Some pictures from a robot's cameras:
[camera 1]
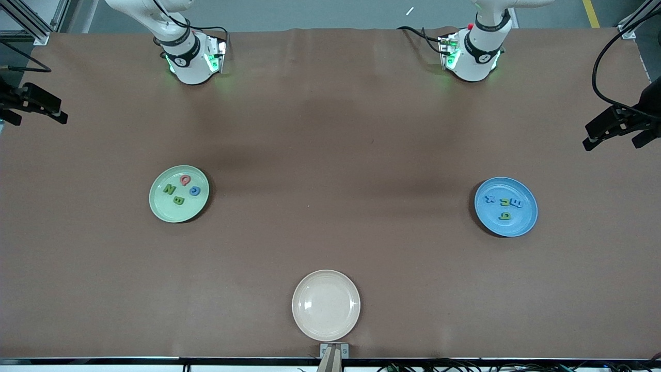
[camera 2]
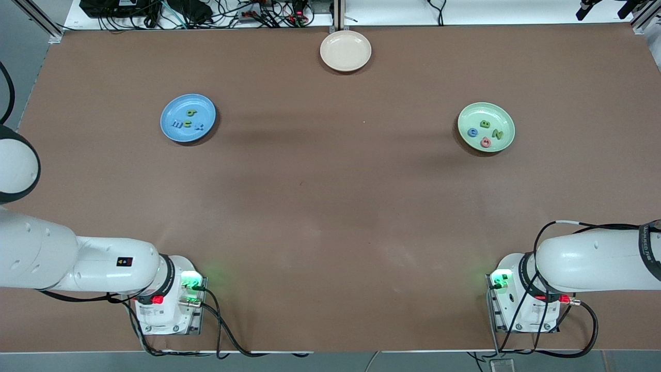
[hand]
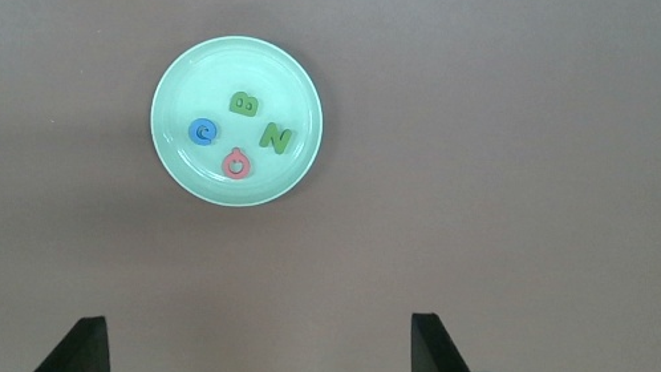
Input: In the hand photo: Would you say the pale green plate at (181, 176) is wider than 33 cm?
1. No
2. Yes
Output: 1.
